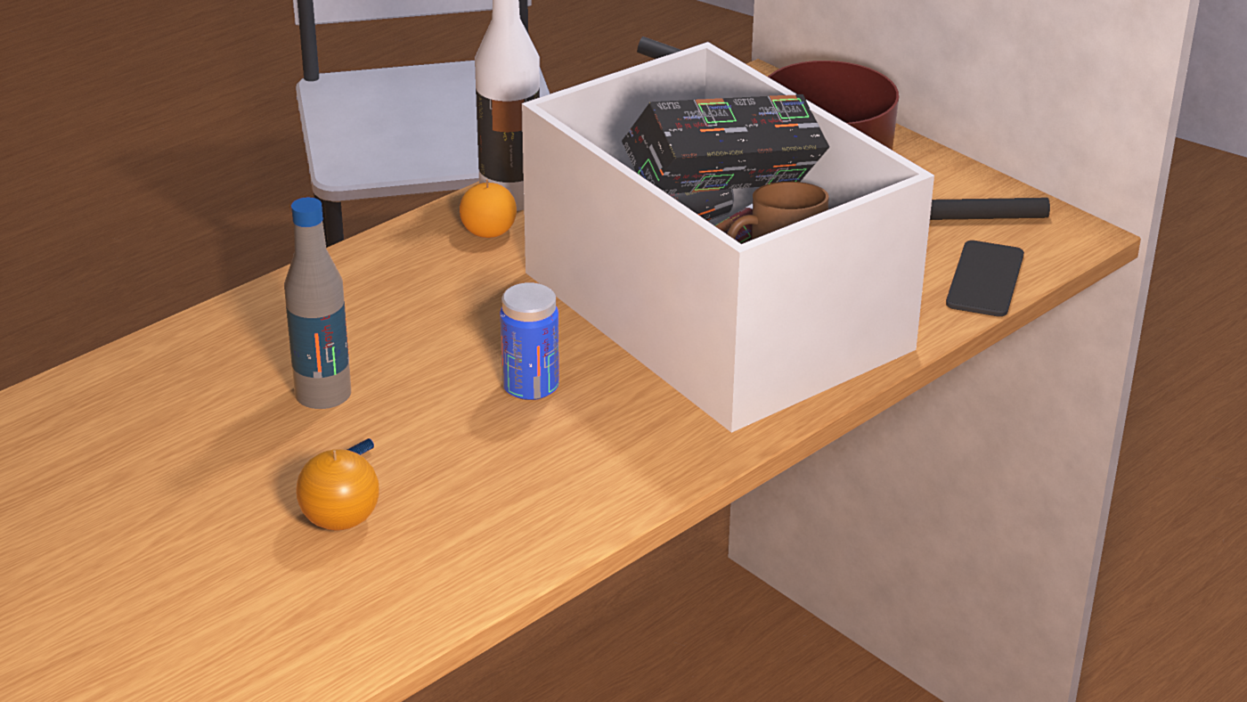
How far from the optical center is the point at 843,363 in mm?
2263

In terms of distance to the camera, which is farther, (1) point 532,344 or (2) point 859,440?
(2) point 859,440

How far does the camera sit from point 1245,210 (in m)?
4.340

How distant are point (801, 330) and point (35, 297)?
2.259 metres

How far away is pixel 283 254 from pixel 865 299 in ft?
7.057

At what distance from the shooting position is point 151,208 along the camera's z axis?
431.4cm

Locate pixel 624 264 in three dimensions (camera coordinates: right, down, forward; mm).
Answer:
(1, -93, 2264)

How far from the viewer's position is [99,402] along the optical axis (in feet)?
7.340

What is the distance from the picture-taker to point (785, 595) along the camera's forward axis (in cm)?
334.9

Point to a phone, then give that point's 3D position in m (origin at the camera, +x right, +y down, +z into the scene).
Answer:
(985, 278), at (0.416, -0.083, 2.436)

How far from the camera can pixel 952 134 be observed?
2692 mm

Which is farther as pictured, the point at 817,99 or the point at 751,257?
the point at 817,99

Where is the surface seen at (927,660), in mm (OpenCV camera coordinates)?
(451, 459, 3145)

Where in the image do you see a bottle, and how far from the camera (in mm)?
(315,314), 2163 mm

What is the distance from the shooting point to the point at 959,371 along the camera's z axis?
2.852m

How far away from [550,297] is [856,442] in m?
0.983

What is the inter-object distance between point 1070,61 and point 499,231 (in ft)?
2.307

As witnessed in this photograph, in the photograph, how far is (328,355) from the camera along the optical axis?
2195 mm
